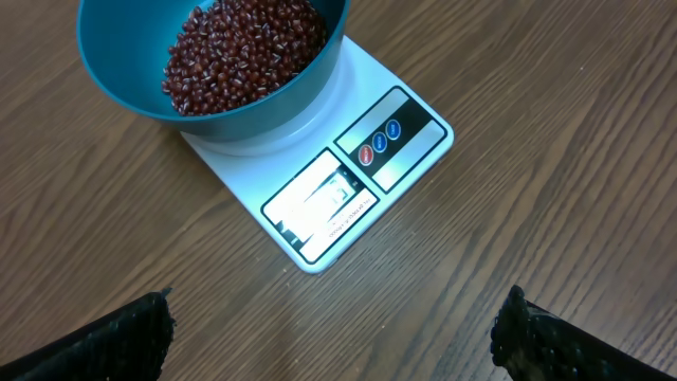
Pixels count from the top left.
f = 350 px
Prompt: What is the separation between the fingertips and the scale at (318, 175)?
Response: 16.2 centimetres

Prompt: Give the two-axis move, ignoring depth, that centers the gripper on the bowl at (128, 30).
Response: 14.5 centimetres to the left / 6.9 centimetres up

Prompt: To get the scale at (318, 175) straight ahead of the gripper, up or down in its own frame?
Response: down

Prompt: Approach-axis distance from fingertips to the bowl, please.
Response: 18.7 centimetres

